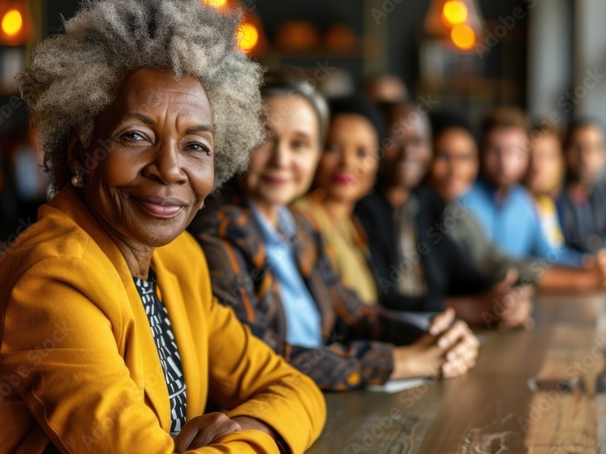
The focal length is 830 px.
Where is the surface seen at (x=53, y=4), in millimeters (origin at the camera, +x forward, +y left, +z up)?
(7685, 2279, 2033)

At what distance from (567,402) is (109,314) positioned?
2.86 feet

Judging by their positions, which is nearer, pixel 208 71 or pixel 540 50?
pixel 208 71

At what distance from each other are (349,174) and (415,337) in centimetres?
60

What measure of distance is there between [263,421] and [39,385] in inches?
14.1

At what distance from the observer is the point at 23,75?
1123 millimetres

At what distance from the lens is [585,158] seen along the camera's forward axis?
4083mm

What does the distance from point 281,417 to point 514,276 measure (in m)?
1.37

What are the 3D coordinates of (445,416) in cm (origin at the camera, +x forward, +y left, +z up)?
(140, -24, -32)

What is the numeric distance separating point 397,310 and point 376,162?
1.48ft

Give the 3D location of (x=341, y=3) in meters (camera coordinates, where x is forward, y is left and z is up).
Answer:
(7.75, -0.36, 2.08)

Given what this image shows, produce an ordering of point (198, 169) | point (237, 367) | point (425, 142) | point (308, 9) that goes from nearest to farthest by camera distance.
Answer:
point (198, 169) → point (237, 367) → point (425, 142) → point (308, 9)

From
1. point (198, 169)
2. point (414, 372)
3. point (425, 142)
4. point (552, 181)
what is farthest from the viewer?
point (552, 181)

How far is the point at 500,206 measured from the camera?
3.50 m

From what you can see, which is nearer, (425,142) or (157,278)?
(157,278)

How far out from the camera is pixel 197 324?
1.27m

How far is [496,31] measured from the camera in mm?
7796

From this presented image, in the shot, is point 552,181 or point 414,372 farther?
point 552,181

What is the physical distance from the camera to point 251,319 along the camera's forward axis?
1.55 meters

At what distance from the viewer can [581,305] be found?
2632 millimetres

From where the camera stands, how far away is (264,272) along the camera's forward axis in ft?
5.47

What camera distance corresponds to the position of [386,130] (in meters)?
2.80

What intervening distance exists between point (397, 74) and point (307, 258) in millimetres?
6193
